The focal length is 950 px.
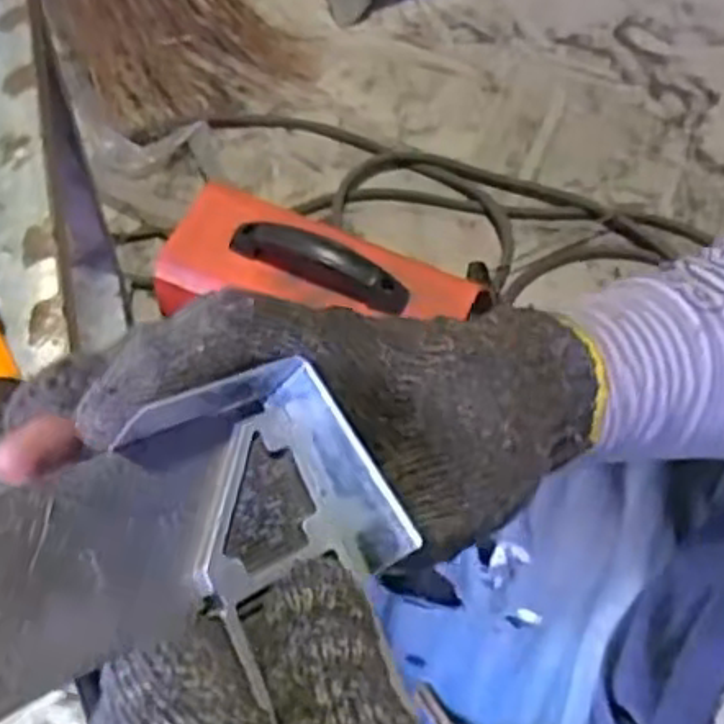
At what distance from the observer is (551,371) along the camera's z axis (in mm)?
316

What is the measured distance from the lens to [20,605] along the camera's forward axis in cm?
20.7

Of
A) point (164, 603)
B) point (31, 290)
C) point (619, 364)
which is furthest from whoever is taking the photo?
point (31, 290)

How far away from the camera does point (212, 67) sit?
131.7 centimetres

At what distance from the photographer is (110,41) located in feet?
4.21

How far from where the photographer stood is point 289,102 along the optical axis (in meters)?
1.30

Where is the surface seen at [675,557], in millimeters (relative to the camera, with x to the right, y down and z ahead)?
(136, 84, 444)

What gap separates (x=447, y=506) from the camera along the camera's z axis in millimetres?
277

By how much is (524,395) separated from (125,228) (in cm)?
95.0

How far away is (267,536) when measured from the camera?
0.26 m

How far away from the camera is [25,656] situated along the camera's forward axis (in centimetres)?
20.5

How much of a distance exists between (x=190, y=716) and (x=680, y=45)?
54.84 inches

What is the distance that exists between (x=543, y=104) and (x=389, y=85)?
219 mm

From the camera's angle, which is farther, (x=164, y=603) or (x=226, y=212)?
(x=226, y=212)

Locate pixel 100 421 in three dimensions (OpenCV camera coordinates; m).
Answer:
(-0.064, 0.014, 0.229)

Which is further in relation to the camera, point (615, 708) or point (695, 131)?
point (695, 131)

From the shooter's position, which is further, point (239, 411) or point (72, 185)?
point (72, 185)

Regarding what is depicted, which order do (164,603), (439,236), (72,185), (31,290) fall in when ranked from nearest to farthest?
(164,603) < (31,290) < (72,185) < (439,236)

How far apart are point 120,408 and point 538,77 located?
4.095 feet

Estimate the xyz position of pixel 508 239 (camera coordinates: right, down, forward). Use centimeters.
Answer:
(18.3, -15.7, 121.1)

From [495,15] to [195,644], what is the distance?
1.32 meters

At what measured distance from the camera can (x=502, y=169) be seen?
1257 millimetres

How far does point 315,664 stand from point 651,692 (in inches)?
8.80
